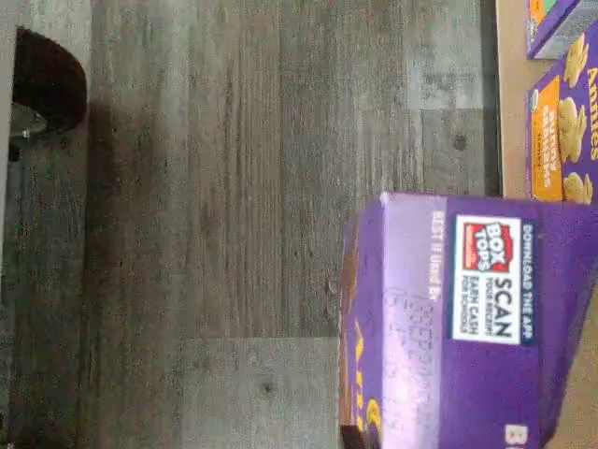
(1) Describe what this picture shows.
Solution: A purple box with a Box Tops label is seen close up above a grey wood-plank floor, with more purple boxes on the right and part of a black wheel on the left.
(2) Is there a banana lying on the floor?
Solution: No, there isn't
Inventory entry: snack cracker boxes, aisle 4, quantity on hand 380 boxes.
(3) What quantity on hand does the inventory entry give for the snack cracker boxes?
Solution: 380 boxes
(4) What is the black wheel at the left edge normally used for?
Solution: Rolling something along the floor
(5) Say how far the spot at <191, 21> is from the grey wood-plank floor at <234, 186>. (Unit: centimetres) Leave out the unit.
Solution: 19.6
